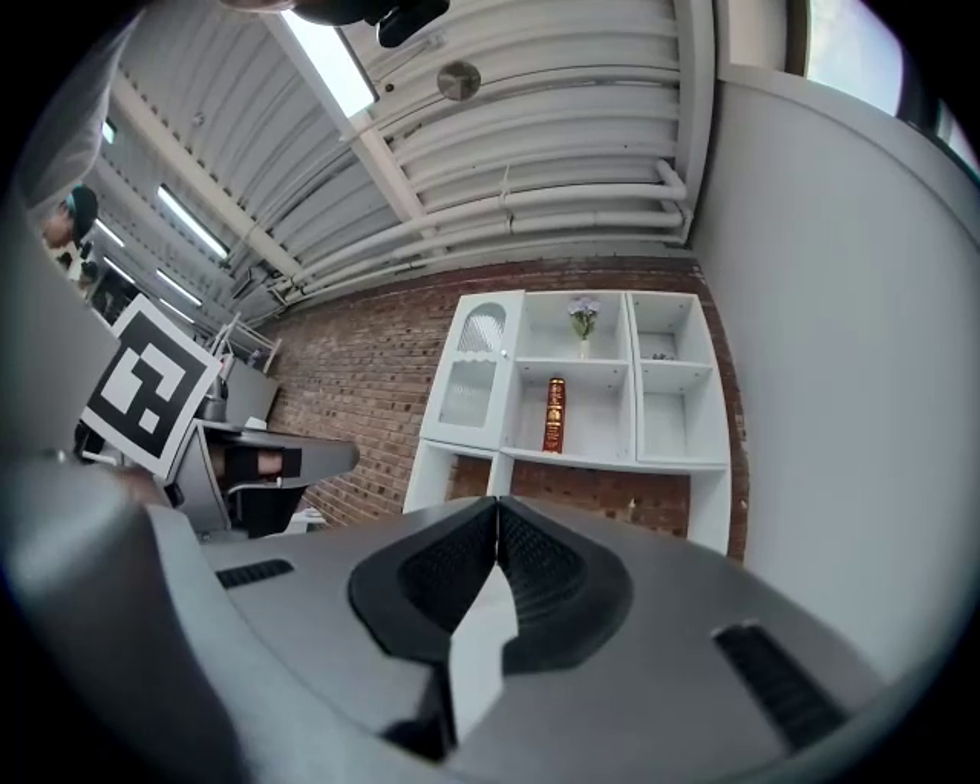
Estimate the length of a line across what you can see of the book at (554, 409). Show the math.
Physical size ≈ 25.5 cm
Edge pixels: (552, 452), (557, 379)
Apparent size = sqrt((557 - 552)^2 + (452 - 379)^2) = 73 px
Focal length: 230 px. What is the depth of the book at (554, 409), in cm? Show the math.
Depth = focal length * physical size / apparent size = 230 * 25.5 / 73 = 80.3 cm
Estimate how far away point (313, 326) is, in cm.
216.2
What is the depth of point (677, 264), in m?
1.091
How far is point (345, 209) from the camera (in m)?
1.577
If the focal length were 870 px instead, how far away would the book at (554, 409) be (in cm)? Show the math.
Depth = focal length * physical size / apparent size = 870 * 25.5 / 73 = 303.9 cm
